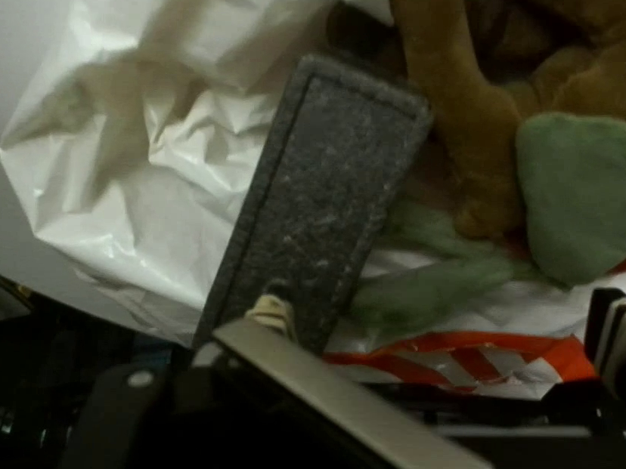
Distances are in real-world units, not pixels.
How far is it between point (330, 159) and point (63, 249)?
0.122 m

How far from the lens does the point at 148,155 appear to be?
8.98 inches

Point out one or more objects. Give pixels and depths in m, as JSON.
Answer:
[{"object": "grey felt block", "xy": [319, 187], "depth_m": 0.185}]

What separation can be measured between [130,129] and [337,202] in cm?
8.9

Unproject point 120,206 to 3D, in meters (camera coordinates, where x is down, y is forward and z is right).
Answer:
(-0.011, 0.229, -0.078)

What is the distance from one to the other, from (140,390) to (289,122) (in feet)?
0.338

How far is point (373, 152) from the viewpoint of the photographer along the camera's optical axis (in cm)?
17.9

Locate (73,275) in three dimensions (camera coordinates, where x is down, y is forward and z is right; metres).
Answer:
(0.030, 0.420, -0.177)

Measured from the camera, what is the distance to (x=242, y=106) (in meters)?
0.204

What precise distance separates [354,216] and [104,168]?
105 mm

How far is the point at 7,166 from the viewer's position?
22.1cm

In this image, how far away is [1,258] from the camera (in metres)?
0.398

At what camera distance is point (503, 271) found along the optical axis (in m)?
0.233

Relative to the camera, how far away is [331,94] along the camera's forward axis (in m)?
0.175

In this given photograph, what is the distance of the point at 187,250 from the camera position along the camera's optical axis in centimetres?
23.5

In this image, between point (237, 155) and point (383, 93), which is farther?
point (237, 155)

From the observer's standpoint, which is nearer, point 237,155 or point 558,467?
point 558,467

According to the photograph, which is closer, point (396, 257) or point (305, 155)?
point (305, 155)
